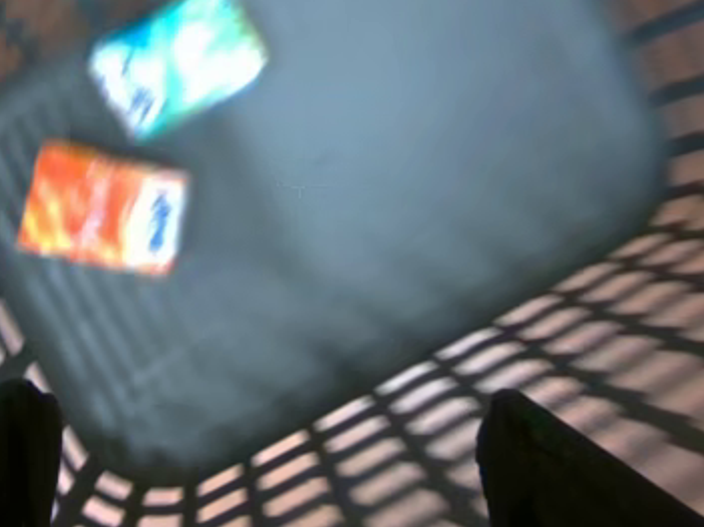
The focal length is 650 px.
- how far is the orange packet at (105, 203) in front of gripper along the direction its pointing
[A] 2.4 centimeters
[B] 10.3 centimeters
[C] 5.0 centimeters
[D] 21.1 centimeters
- D
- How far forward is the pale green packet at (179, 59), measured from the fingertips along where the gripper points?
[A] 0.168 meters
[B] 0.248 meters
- B
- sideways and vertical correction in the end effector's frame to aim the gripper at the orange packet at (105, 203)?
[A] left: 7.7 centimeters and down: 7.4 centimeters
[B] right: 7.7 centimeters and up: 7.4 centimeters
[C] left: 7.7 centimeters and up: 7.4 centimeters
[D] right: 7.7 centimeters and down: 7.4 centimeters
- A
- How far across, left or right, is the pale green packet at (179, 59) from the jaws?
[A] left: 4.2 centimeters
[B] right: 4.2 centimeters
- A
